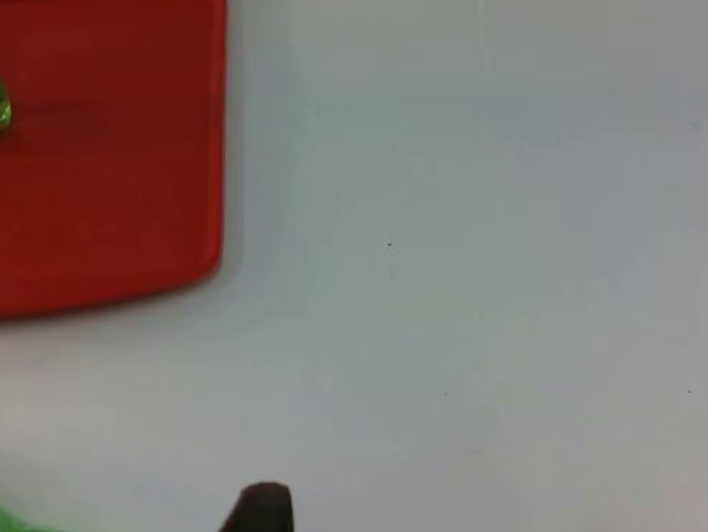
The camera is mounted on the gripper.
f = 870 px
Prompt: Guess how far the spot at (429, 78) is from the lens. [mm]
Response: Estimated at 642 millimeters.

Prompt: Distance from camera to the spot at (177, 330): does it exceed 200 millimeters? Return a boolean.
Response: true

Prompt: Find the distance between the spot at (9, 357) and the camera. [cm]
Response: It's about 47.9 centimeters away.

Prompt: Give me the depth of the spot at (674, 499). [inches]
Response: About 16.3 inches from the camera.

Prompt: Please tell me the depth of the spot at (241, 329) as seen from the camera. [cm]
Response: Maybe 49.0 centimeters.

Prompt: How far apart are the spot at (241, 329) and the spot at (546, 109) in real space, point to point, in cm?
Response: roughly 27.2 centimeters

